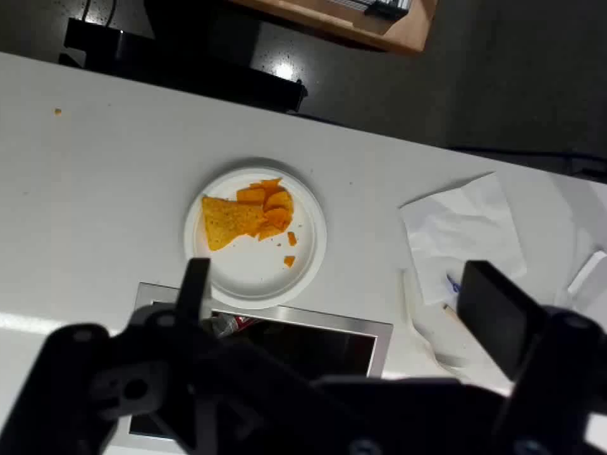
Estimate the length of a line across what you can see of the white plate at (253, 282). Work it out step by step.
Real size ≈ 15.4 cm
Edges: (218, 178), (295, 296)
Size in pixels = √((295 − 218)² + (296 − 178)²) = 141 px
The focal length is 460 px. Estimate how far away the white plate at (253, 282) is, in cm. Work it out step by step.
Distance from the camera = focal length × real size / size in pixels = 460 × 15.4 / 141 = 50.2 cm
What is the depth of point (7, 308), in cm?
48.4
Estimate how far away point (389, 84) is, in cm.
137.4
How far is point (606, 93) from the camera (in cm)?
144.1
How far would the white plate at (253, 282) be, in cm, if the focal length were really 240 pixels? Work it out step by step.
Distance from the camera = focal length × real size / size in pixels = 240 × 15.4 / 141 = 26.2 cm
